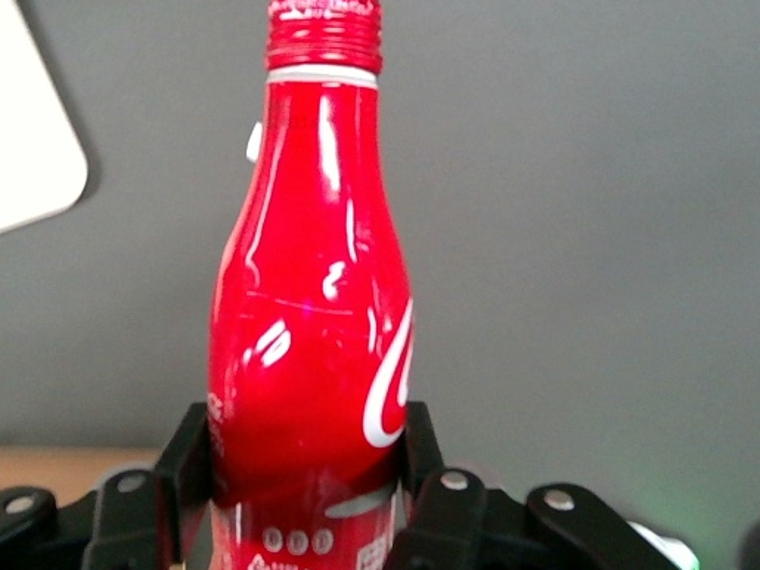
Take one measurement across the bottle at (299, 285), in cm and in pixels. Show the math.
Actual size ≈ 4.3 cm
Edges: (216, 285), (408, 286)
Size in pixels = sqrt((408 - 216)^2 + (286 - 285)^2) = 192 px
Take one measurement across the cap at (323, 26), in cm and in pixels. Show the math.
Actual size ≈ 2.4 cm
Edges: (270, 24), (379, 29)
Size in pixels = sqrt((379 - 270)^2 + (29 - 24)^2) = 109 px
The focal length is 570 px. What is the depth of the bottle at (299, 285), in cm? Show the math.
Distance from the camera = focal length * actual size / size in pixels = 570 * 4.3 / 192 = 12.8 cm
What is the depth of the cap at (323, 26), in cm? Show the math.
Distance from the camera = focal length * actual size / size in pixels = 570 * 2.4 / 109 = 12.6 cm
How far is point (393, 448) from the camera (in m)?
0.13
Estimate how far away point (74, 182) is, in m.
0.48
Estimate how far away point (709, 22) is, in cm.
47.7
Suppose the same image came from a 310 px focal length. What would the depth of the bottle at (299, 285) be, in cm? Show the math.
Distance from the camera = focal length * actual size / size in pixels = 310 * 4.3 / 192 = 6.9 cm
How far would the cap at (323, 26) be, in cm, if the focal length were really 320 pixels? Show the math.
Distance from the camera = focal length * actual size / size in pixels = 320 * 2.4 / 109 = 7.0 cm
